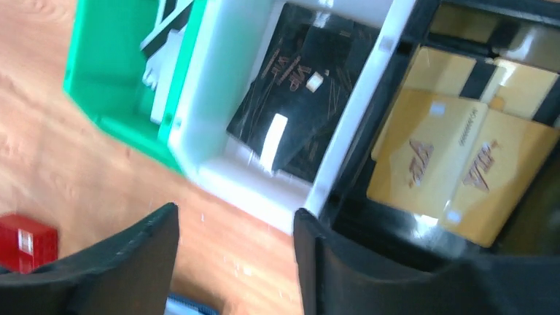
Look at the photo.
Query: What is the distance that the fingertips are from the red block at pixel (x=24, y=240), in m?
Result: Roughly 0.402 meters.
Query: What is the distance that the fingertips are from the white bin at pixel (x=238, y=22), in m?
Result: Roughly 0.149 meters.
